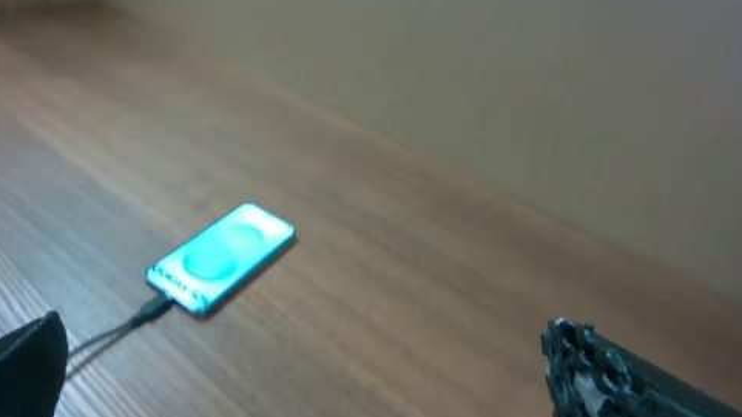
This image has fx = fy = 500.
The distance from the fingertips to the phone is 0.38 m.
